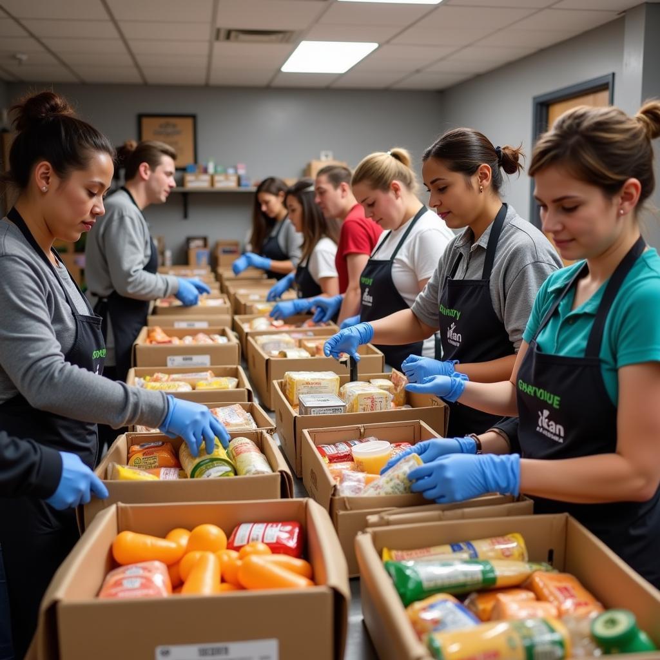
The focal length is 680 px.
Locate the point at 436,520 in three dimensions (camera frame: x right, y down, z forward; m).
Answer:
(0.19, 0.35, 1.24)

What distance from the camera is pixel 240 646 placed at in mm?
936

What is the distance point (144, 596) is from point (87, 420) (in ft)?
1.74

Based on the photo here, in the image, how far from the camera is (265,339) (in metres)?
2.96

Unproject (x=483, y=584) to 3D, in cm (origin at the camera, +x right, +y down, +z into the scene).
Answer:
(25, 41, 109)

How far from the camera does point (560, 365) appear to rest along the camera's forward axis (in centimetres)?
128

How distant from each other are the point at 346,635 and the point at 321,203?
2927 mm

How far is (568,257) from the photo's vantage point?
1.25m

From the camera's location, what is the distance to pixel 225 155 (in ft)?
27.7

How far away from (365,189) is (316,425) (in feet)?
4.29

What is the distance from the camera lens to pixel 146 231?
3457mm

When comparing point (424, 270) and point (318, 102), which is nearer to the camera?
point (424, 270)

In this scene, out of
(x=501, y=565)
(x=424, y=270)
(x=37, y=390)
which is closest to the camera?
(x=501, y=565)

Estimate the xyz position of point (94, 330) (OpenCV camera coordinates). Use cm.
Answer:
(-57, 0, 164)

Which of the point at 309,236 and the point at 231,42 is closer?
the point at 309,236

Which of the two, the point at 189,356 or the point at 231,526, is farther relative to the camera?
the point at 189,356

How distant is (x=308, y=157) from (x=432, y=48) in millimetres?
2704

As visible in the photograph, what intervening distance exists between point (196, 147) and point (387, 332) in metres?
6.53

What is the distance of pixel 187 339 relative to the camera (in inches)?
125

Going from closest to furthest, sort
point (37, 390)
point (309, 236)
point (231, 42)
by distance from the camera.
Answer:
point (37, 390) < point (309, 236) < point (231, 42)

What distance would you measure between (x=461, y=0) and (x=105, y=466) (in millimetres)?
4306

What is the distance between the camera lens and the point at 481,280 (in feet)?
6.25

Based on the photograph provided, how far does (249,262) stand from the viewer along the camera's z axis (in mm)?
5379
